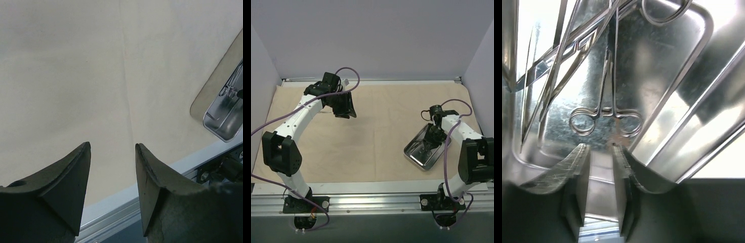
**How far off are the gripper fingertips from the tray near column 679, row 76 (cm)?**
7.9 centimetres

